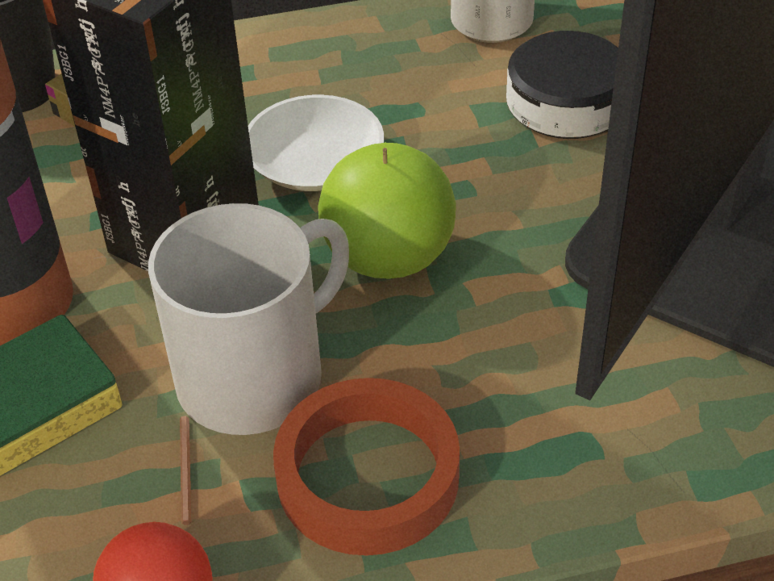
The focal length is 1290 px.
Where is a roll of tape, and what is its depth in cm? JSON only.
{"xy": [372, 524], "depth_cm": 64.4}
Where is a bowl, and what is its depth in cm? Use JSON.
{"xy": [309, 138], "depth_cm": 88.4}
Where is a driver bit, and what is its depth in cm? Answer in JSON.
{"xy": [185, 470], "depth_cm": 69.3}
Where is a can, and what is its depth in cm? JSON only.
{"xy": [563, 84], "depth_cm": 86.7}
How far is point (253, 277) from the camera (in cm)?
74.1
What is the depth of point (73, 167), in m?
0.876
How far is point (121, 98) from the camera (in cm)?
69.9
